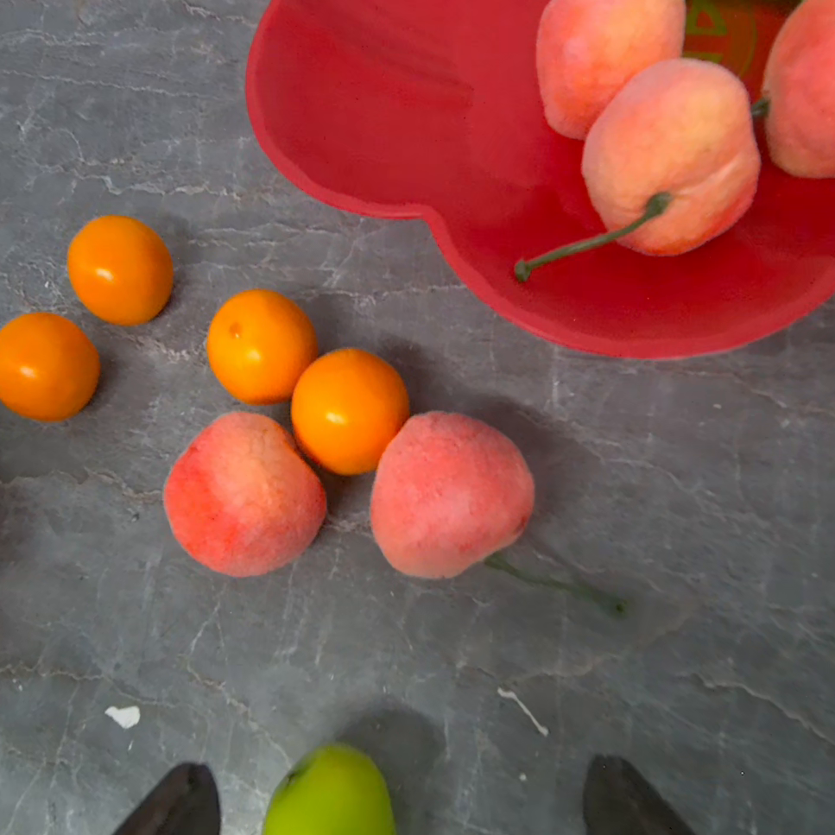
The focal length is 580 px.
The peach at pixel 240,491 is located 7.6 cm from the end effector's fingertips.
